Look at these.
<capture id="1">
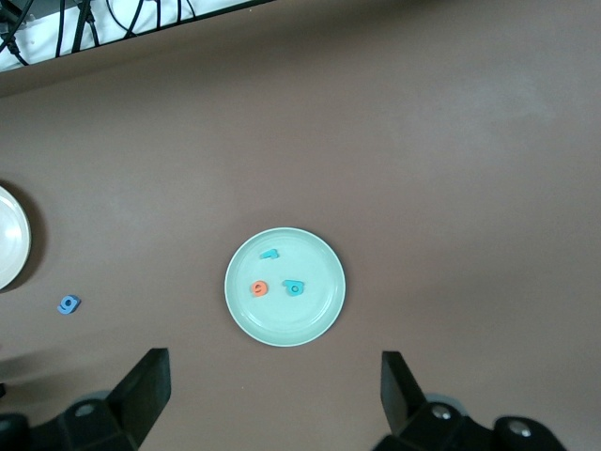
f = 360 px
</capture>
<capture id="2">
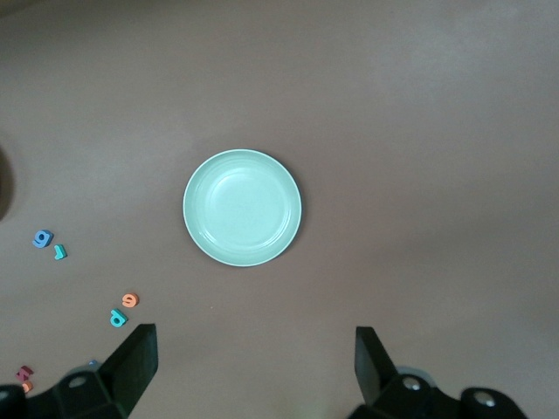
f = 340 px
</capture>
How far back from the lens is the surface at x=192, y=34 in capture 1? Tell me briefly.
Roughly 0.608 m from the viewpoint.

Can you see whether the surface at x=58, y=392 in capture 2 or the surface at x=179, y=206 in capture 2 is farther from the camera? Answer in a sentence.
The surface at x=179, y=206 in capture 2 lies farther out.

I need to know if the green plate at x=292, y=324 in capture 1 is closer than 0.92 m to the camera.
Yes

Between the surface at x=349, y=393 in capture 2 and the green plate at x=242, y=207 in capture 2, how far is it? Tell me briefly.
Close to 0.407 m.

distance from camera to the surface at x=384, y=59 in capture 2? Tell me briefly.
Roughly 0.552 m.

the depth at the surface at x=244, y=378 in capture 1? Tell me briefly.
0.631 m or so.

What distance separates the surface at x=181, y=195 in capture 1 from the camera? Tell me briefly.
0.617 m.

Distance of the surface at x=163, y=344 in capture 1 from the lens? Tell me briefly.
Maybe 0.626 m.

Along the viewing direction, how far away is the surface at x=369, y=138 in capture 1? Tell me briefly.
Close to 0.619 m.

